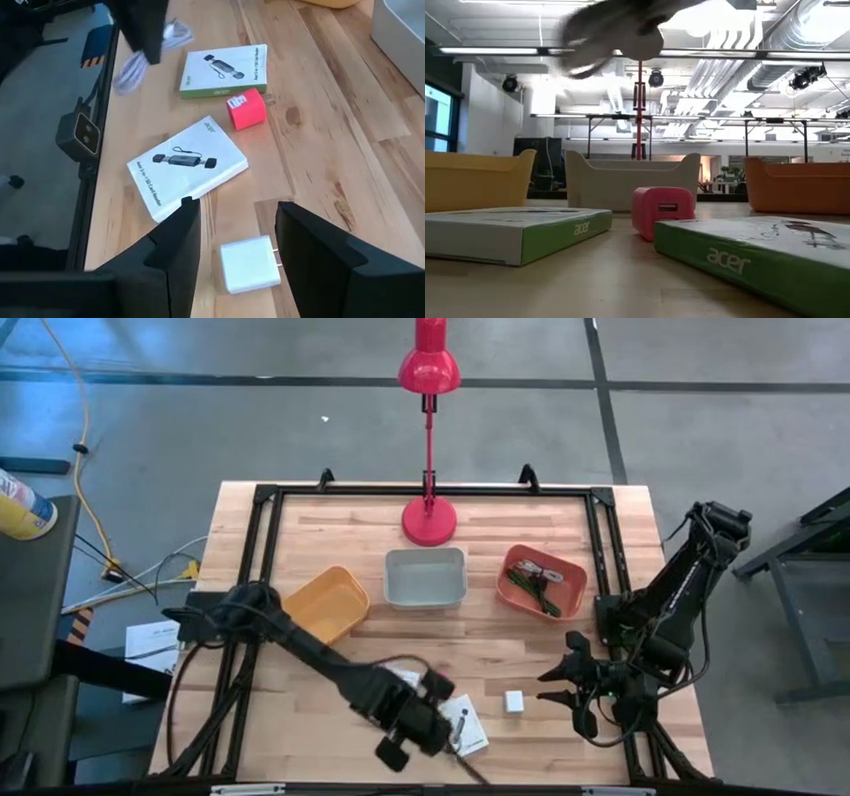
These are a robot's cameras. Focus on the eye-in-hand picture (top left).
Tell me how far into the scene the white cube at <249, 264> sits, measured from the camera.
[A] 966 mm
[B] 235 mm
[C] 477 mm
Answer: [B] 235 mm
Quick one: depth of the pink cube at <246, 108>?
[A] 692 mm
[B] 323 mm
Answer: [B] 323 mm
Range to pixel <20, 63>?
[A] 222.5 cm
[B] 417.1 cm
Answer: [A] 222.5 cm
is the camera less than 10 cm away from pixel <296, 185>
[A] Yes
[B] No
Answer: [B] No
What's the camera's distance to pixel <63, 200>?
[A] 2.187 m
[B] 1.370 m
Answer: [B] 1.370 m
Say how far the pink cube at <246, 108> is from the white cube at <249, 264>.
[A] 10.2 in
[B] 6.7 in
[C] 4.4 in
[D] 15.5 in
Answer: [B] 6.7 in
